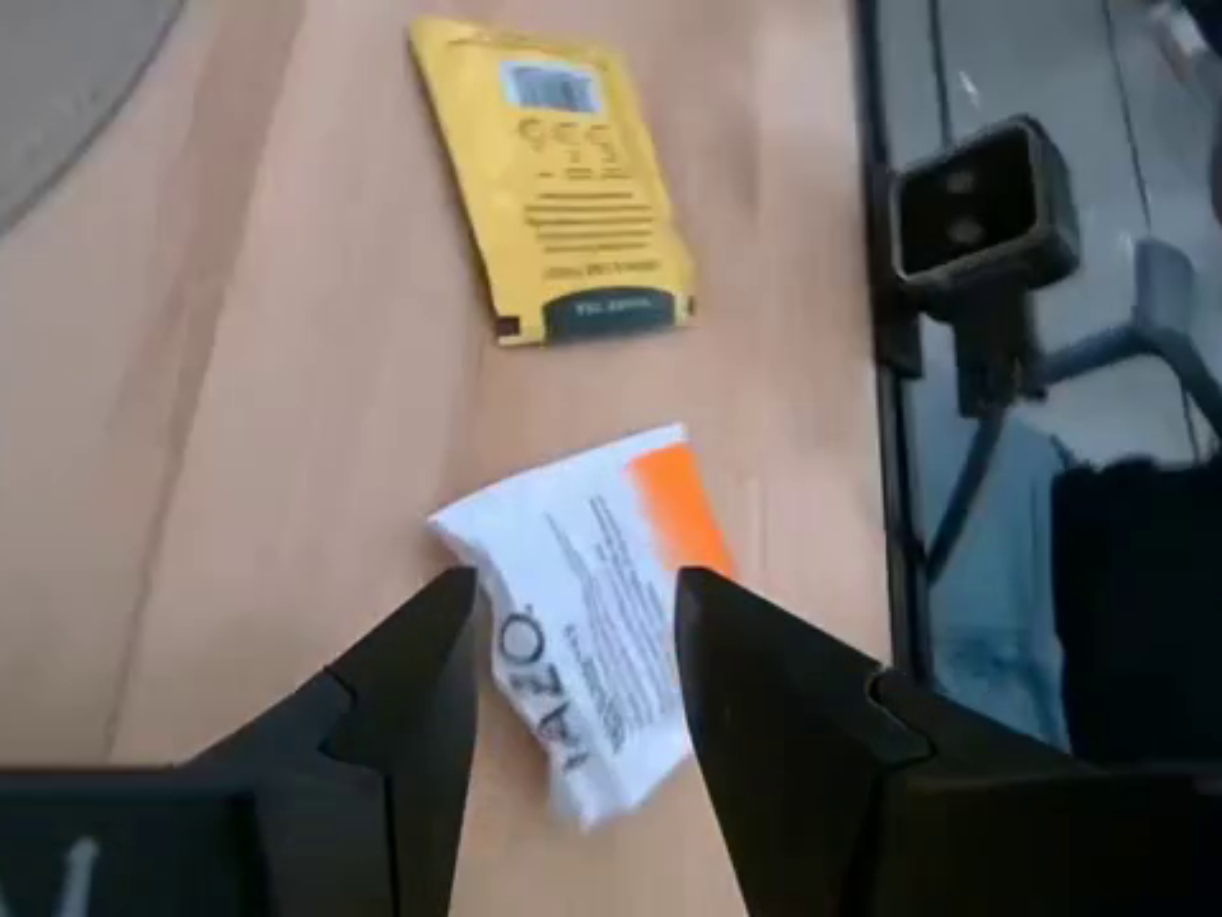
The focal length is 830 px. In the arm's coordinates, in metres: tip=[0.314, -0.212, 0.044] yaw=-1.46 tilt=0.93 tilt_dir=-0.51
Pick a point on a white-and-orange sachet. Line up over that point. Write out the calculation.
White-and-orange sachet: at (591, 620)
Going straight down, the gripper lands at: (412, 648)
Offset right in the image: about 0.037 m
Offset up in the image: about 0.008 m
Image right, in the arm's axes = (cos(yaw), sin(yaw)) = (cos(-1.46), sin(-1.46)) = (0.111, -0.994)
Image up, in the arm's axes = (-sin(yaw), cos(yaw)) = (0.994, 0.111)
Move = offset right * image right + offset up * image up = 0.037 * (0.111, -0.994) + 0.008 * (0.994, 0.111) = (0.012, -0.036) m
New position = tip + move = (0.314, -0.212) + (0.012, -0.036) = (0.326, -0.248) m
Distance to move = sqrt(0.012^2 + (-0.036)^2) = 0.038 m
Lined up to begin with (within 0.02 m)? 0.038 >= 0.02, so no
